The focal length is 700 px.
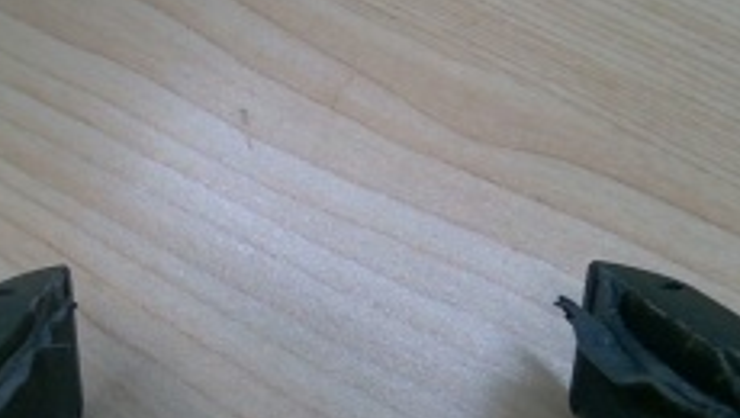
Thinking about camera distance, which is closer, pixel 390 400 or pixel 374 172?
pixel 390 400

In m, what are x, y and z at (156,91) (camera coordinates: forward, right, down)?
(0.131, -0.041, -0.023)

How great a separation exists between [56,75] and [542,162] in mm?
93

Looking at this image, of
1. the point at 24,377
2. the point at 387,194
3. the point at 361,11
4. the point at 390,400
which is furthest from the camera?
the point at 361,11

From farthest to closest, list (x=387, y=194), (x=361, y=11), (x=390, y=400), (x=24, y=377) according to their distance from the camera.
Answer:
(x=361, y=11) → (x=387, y=194) → (x=390, y=400) → (x=24, y=377)

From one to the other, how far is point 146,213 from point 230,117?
26 mm

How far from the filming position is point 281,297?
4.38 inches

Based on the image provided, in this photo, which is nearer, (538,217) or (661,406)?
(661,406)

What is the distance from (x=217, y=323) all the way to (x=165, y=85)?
5.1 cm

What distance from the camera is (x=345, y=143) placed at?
0.130m

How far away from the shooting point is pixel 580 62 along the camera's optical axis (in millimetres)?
148

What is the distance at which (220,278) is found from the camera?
11.2cm

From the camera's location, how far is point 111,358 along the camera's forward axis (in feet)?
0.334

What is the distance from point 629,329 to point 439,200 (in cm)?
4.8

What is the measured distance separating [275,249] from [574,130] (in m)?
0.062

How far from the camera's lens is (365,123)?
0.437 ft

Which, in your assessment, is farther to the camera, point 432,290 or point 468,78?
point 468,78

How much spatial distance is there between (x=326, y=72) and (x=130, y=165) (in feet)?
0.140

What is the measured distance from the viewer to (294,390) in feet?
0.339

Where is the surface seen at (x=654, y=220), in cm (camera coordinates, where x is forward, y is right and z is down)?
(13.0, 4.9, 0.2)

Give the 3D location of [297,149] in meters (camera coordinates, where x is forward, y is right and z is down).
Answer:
(0.128, -0.013, -0.011)

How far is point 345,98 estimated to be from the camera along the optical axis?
0.136 metres

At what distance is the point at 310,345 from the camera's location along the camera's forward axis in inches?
4.24
